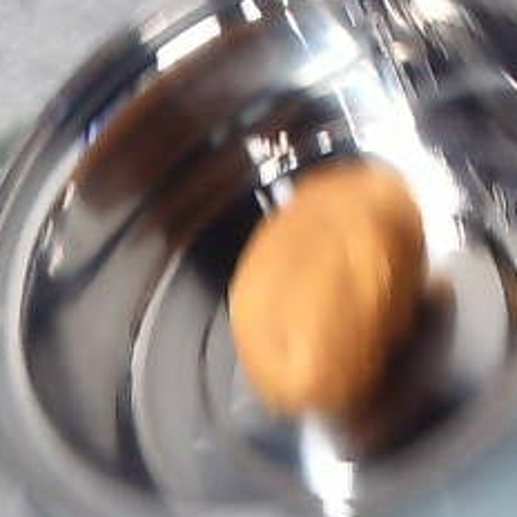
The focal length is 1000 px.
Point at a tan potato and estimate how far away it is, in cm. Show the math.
Position in the image: (328, 281)
Endpoints: (268, 405), (391, 170)
Size in pixels = √((391 − 268)² + (405 − 170)²) = 265 px
Actual size ≈ 9.5 cm
Depth = focal length × actual size / size in pixels = 1000 × 9.5 / 265 = 35.8 cm
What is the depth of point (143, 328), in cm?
41.5
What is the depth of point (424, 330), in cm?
39.9
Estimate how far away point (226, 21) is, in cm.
38.1
